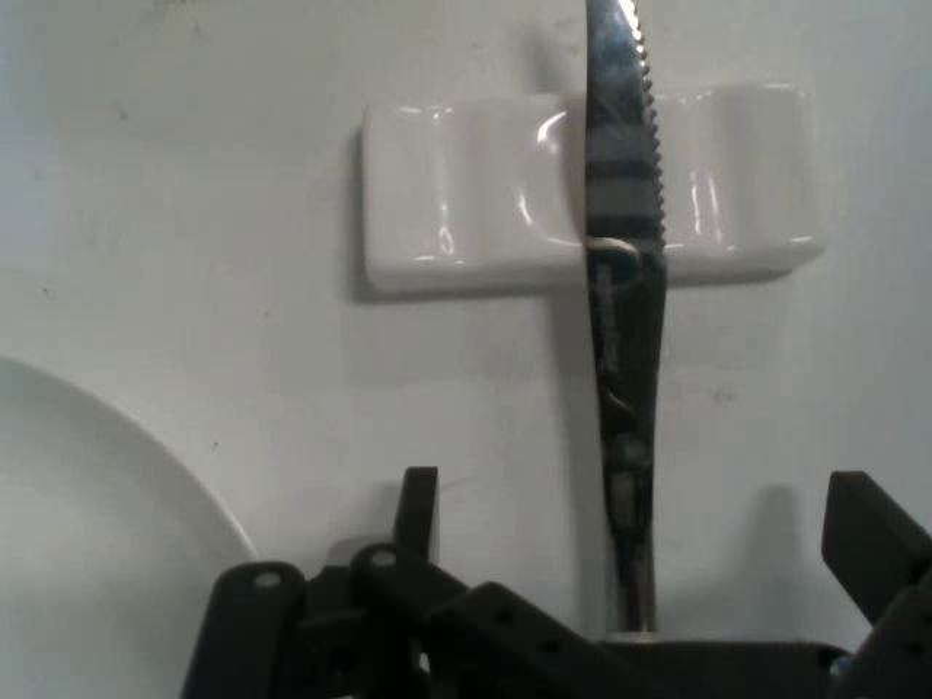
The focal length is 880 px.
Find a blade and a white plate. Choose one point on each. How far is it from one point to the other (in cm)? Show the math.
Blade: pixel (626, 268), depth: about 19.8 cm
White plate: pixel (114, 542), depth: about 19.9 cm
Gap in the image plane: about 13.0 cm
Depth gap = 19.9 - 19.8 = 0.1 cm
Distance = sqrt(gap in the image plane^2 + depth gap^2) = sqrt(13.0^2 + 0.1^2) = 13.0 cm
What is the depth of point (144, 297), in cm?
21.2
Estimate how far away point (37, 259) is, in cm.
21.2
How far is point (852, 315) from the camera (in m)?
0.214
